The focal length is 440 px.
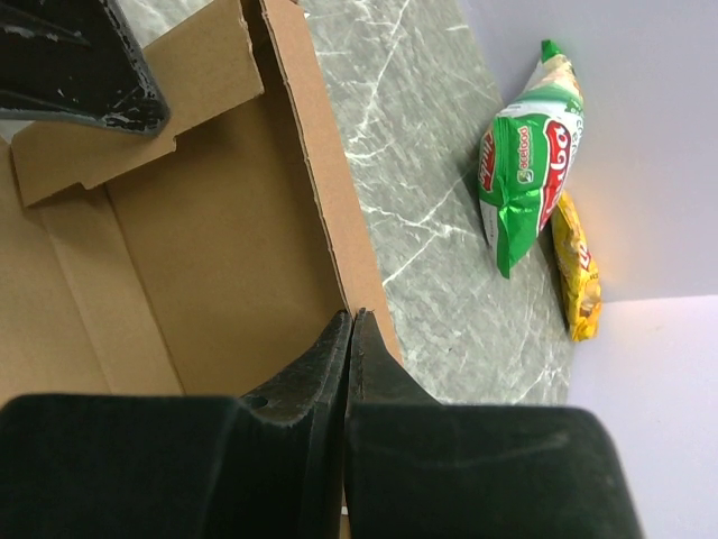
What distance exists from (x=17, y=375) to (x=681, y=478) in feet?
2.177

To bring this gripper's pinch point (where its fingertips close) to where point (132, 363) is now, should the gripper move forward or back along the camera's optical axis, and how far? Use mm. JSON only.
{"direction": "forward", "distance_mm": 54}

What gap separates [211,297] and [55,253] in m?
0.070

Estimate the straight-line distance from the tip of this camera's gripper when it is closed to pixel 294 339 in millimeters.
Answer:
34

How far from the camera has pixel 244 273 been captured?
0.176 m

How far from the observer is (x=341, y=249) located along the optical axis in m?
0.144

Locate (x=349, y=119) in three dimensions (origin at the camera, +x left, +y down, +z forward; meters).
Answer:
(0.014, -0.119, 0.356)

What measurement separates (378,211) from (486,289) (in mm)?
190

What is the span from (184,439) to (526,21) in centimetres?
64.2

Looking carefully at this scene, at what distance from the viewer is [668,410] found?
591mm

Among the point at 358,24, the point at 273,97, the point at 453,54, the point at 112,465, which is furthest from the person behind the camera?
the point at 453,54

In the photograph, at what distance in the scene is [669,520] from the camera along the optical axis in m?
0.506

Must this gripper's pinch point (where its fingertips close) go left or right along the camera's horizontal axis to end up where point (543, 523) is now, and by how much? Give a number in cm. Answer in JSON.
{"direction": "right", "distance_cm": 1.7}

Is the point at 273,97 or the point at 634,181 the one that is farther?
the point at 634,181

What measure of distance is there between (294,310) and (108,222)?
0.105 meters

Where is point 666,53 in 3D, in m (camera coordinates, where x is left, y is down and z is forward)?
(-0.347, -0.248, 0.505)

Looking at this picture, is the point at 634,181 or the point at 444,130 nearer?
the point at 444,130

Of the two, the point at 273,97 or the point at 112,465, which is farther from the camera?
the point at 273,97

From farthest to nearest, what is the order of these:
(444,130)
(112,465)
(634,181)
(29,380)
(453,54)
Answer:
(634,181)
(453,54)
(444,130)
(29,380)
(112,465)

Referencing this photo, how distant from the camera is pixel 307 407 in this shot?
0.232ft

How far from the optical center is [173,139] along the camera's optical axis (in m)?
0.139

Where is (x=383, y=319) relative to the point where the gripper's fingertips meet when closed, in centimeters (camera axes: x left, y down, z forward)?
(-1.1, 0.0, 1.2)

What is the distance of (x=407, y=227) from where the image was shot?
39.7cm

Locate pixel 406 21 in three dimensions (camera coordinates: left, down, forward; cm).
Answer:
(-4.0, -24.8, 44.3)

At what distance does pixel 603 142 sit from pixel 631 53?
0.393ft

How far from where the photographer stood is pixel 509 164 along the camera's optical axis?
0.427 meters

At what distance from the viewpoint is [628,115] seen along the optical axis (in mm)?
570
